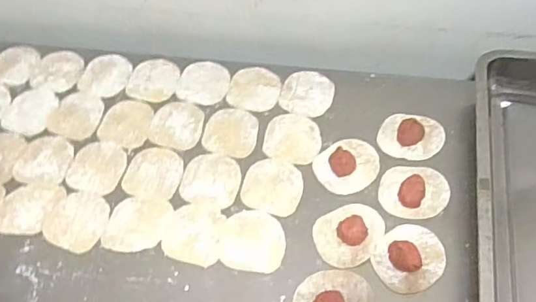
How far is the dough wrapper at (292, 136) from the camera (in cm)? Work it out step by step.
Edges: (263, 141), (322, 141)
Actual size ≈ 7.9 cm
Size in pixels = 322 - 263 = 59 px
Focal length ≈ 500 px
Distance from the camera = focal length * actual size / size in pixels = 500 * 7.9 / 59 = 66.9 cm
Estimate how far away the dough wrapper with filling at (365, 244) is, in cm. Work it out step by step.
Edges: (311, 232), (385, 232)
Actual size ≈ 8.6 cm
Size in pixels = 385 - 311 = 74 px
Distance from the camera = focal length * actual size / size in pixels = 500 * 8.6 / 74 = 58.1 cm
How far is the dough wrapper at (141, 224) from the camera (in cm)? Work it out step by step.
Edges: (101, 245), (170, 203)
Actual size ≈ 9.9 cm
Size in pixels = sqrt((170 - 101)^2 + (245 - 203)^2) = 81 px
Distance from the camera = focal length * actual size / size in pixels = 500 * 9.9 / 81 = 61.1 cm
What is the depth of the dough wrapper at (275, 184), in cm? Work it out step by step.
Edges: (244, 177), (302, 196)
Actual size ≈ 7.6 cm
Size in pixels = sqrt((302 - 244)^2 + (196 - 177)^2) = 61 px
Distance from the camera = focal length * actual size / size in pixels = 500 * 7.6 / 61 = 62.3 cm
